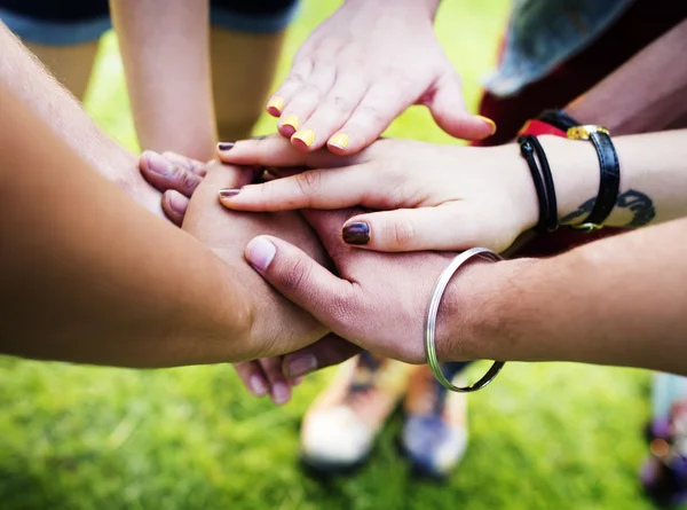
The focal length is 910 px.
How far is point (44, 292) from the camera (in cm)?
32.9
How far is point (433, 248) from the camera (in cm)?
46.4
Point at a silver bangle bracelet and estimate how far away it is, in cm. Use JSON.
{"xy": [435, 312], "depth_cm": 43.7}
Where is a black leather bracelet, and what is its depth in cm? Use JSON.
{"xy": [605, 177], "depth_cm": 48.3}
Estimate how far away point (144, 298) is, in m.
0.356
